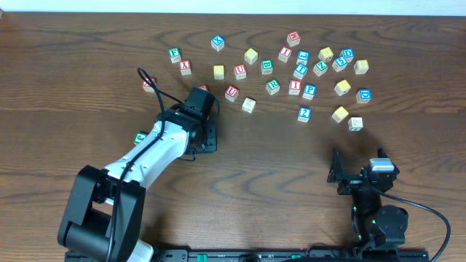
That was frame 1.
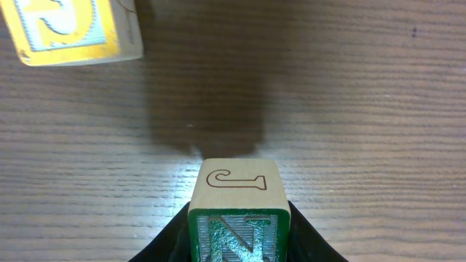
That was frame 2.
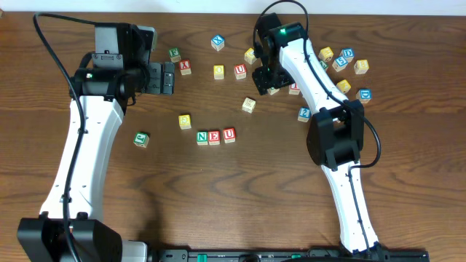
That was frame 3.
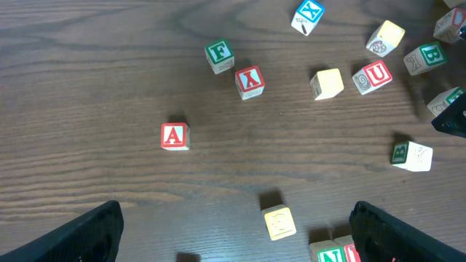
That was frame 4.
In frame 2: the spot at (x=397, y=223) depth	6 inches
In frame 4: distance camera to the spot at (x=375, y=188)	12 inches
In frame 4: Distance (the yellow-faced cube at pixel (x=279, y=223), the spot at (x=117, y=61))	12 inches
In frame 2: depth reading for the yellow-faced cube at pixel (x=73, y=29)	3 inches
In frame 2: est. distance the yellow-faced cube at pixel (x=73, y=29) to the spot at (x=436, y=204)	8 inches
